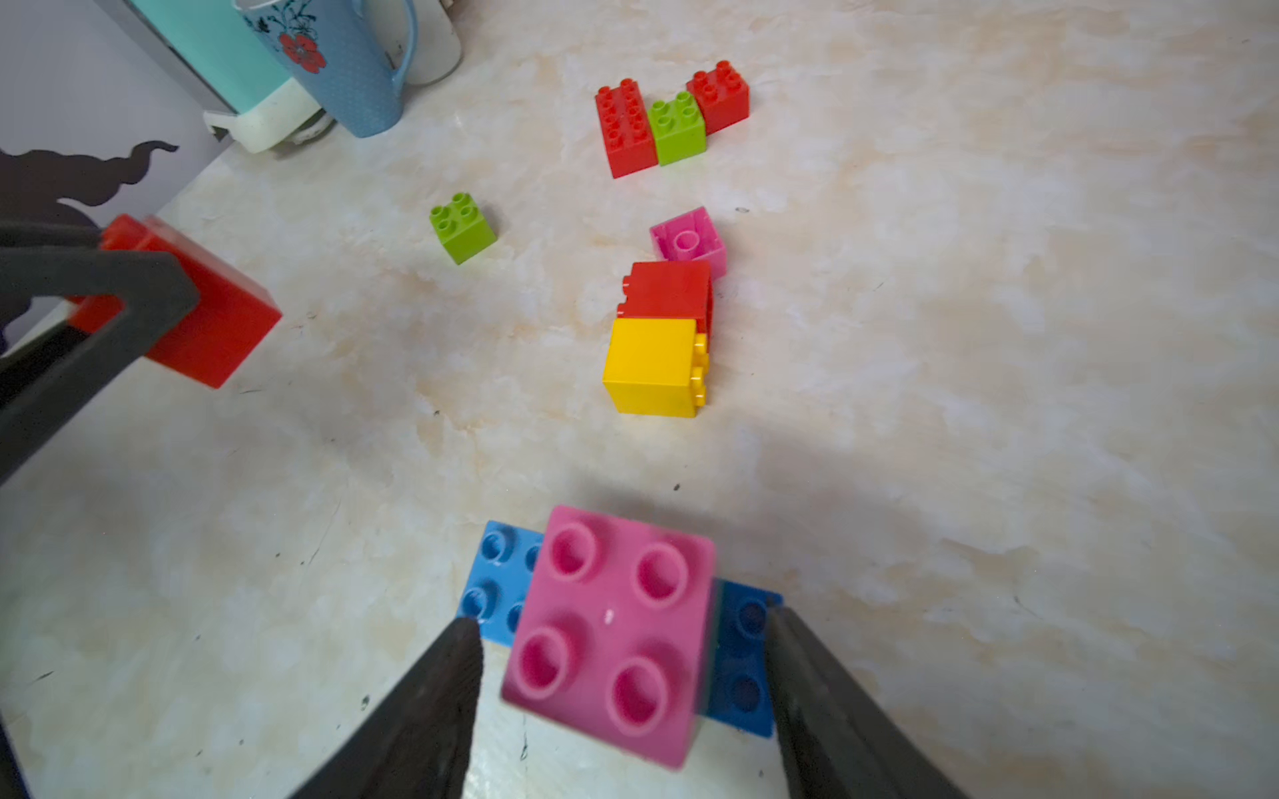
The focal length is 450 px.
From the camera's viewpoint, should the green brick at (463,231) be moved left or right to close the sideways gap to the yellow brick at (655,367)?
right
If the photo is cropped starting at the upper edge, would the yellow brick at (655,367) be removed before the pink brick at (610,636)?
yes
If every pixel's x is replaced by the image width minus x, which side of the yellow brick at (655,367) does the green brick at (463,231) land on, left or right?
right
